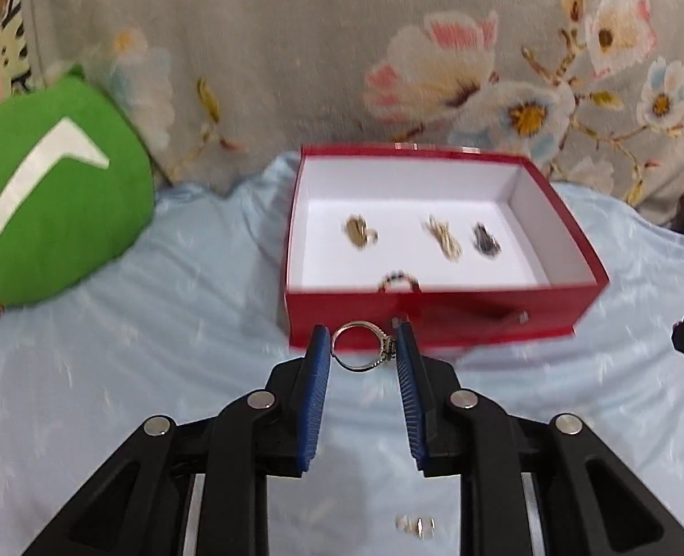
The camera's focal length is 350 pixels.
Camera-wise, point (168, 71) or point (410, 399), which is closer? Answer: point (410, 399)
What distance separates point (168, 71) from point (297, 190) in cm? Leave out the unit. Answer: 24.7
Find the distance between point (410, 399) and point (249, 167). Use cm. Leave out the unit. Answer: 48.3
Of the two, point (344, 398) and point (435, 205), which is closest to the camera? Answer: point (344, 398)
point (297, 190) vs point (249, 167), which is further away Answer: point (249, 167)
